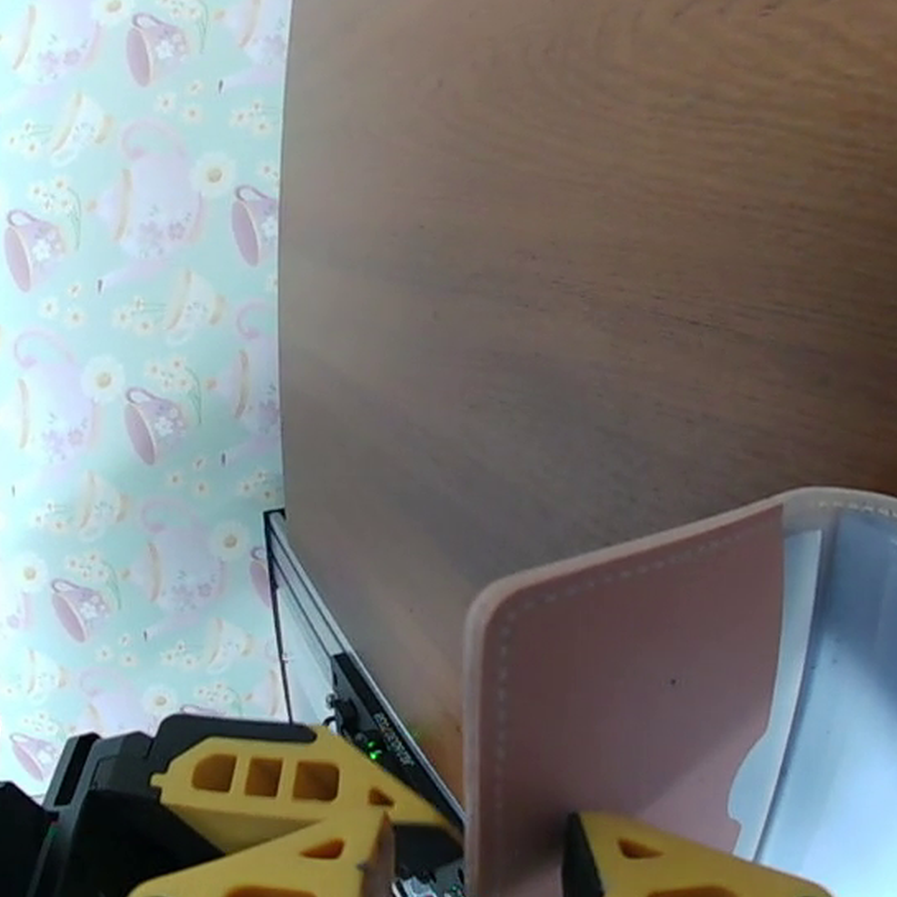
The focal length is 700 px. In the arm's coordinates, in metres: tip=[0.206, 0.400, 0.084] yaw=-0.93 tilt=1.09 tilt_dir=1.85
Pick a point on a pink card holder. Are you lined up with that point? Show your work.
Pink card holder: pixel (859, 692)
Where the gripper would land if lowered vertically: (699, 746)
Offset right in the image ≈ 0.011 m
Offset up in the image ≈ 0.003 m
Image right, in the arm's axes = (cos(yaw), sin(yaw)) = (cos(-0.93), sin(-0.93)) = (0.598, -0.802)
Image up, in the arm's axes = (-sin(yaw), cos(yaw)) = (0.802, 0.598)
Move = offset right × image right + offset up × image up = 0.011 × (0.598, -0.802) + 0.003 × (0.802, 0.598) = (0.009, -0.007) m
Target = tip + move = (0.206, 0.400) + (0.009, -0.007) = (0.215, 0.393) m
Distance to move = √(0.009² + (-0.007)²) = 0.011 m
Lined up (within 0.02 m)? 0.011 < 0.02, so yes
